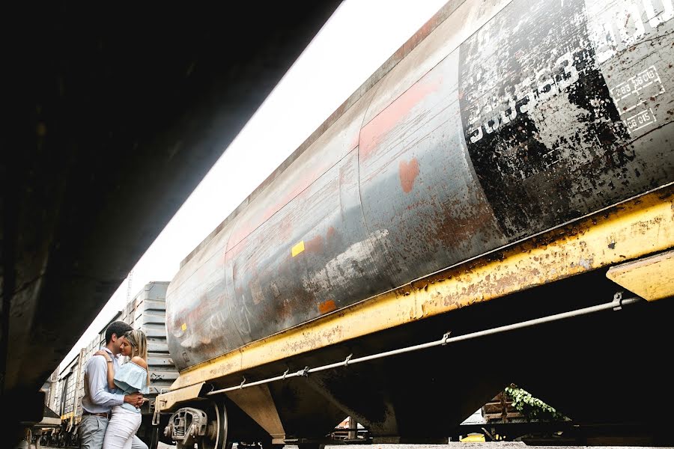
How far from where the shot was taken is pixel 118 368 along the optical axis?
3.58 metres

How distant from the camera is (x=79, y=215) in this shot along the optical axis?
0.96 m

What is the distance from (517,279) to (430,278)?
535mm

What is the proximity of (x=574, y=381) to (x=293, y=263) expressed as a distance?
1952 mm

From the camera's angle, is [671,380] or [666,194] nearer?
[666,194]

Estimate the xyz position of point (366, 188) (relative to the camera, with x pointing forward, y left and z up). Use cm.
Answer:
(298, -18, 22)

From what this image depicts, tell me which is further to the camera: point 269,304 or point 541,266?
point 269,304

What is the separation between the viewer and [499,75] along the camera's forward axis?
2236 millimetres

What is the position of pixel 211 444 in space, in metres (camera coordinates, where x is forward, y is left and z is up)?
(5.49, 1.39, -2.45)

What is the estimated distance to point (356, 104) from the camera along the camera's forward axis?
3.74 m

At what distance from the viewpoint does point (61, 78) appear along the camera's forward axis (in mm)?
626

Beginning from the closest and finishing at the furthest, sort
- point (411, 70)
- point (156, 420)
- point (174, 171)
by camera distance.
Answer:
point (174, 171), point (411, 70), point (156, 420)

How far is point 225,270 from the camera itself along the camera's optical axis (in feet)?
15.7

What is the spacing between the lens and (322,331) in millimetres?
3430

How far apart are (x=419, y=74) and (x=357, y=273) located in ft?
4.12

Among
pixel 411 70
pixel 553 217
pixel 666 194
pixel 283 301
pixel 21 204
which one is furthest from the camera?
pixel 283 301

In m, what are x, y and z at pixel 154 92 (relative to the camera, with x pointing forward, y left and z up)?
(0.64, 0.24, 0.17)

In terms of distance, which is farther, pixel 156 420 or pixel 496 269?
pixel 156 420

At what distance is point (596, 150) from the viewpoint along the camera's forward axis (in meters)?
1.90

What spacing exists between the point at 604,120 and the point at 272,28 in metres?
1.69

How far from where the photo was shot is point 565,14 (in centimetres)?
201

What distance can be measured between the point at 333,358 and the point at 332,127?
179 cm

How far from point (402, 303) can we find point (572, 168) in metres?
1.19
